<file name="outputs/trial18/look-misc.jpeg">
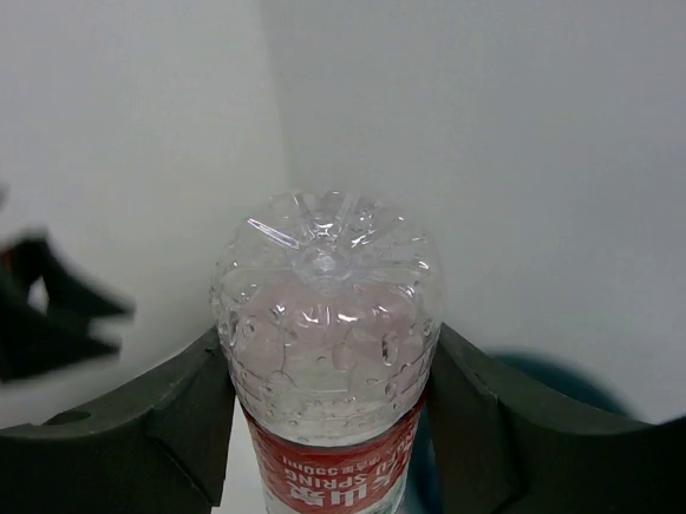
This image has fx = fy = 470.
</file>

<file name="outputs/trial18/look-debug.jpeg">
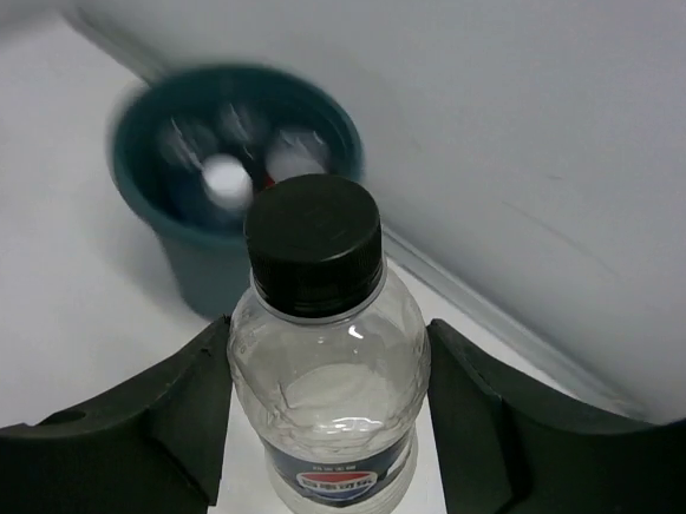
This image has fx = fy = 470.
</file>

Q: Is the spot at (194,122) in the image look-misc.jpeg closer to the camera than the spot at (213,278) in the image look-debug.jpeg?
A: no
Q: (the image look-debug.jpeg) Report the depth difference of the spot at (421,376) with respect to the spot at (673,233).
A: roughly -14.3 inches
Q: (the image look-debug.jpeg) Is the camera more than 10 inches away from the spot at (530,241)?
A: yes
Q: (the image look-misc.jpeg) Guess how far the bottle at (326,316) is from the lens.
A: roughly 4.1 inches
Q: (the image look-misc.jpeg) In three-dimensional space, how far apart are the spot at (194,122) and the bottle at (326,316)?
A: roughly 30.8 inches
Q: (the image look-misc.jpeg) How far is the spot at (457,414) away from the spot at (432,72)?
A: roughly 22.7 inches
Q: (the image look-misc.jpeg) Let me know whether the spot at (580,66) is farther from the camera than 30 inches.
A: no
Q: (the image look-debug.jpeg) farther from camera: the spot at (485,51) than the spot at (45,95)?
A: no
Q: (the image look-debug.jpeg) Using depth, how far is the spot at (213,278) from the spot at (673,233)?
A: roughly 19.1 inches
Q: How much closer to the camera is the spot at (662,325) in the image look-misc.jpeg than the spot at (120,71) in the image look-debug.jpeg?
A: 10.9 inches
